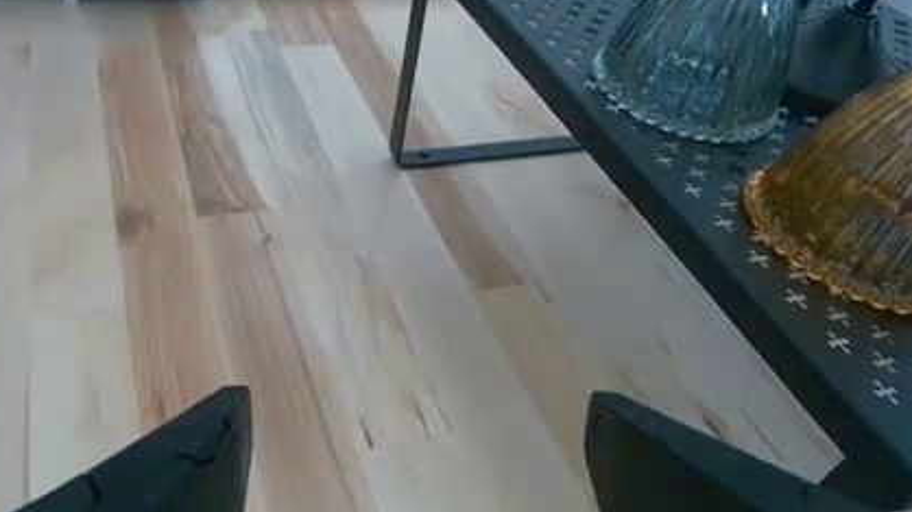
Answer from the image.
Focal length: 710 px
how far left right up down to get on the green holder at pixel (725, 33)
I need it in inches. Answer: 4.4 right; 2.2 up
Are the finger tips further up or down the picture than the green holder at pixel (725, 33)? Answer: down
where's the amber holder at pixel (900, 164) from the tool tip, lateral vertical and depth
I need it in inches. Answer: 5.2 right; 0.9 up; 3.6 forward
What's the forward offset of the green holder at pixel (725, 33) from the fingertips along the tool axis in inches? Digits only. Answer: 6.2
